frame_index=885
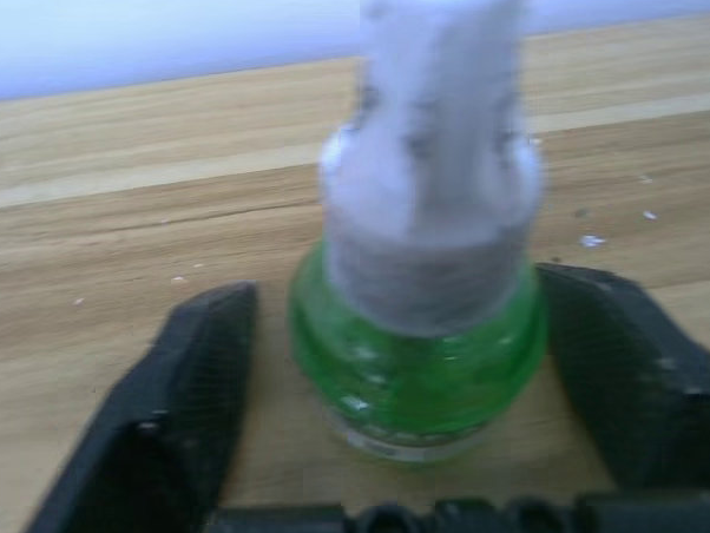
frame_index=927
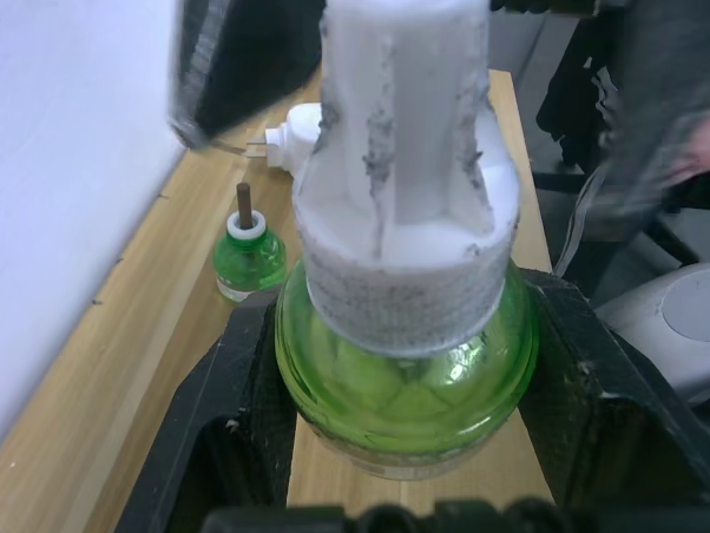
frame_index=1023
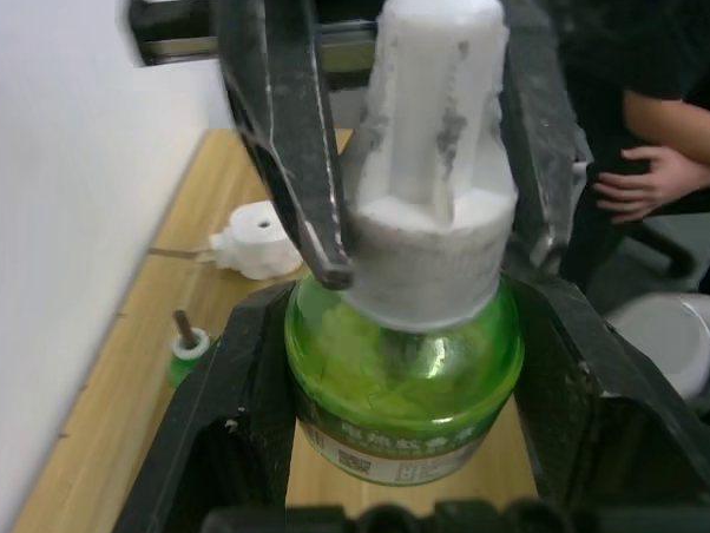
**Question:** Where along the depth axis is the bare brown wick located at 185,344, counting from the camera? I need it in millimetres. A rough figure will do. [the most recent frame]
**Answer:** 263

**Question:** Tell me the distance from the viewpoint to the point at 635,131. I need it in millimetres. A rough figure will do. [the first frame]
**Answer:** 144

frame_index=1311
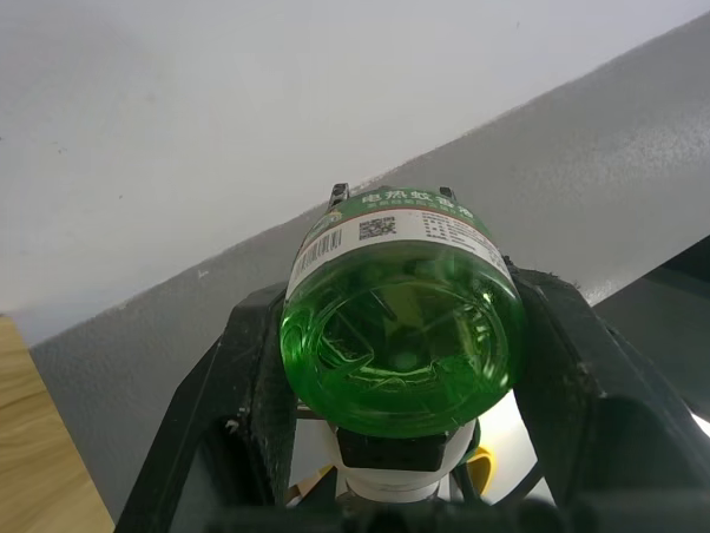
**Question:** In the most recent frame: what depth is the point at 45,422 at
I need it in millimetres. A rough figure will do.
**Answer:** 421

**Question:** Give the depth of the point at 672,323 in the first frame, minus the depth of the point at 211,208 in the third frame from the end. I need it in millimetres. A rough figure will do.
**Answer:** -271

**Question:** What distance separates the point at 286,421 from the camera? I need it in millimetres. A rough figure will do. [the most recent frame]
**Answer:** 80

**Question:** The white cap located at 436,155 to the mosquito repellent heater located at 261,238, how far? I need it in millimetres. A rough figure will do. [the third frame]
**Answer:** 299

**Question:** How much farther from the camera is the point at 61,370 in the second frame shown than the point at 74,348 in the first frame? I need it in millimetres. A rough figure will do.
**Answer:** 151

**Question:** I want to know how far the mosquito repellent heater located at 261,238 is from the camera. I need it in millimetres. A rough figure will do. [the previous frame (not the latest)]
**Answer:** 343

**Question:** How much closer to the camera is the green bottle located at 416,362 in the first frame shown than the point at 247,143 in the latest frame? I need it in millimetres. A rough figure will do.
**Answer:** 333

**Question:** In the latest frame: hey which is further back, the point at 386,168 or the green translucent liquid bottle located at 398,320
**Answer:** point at 386,168

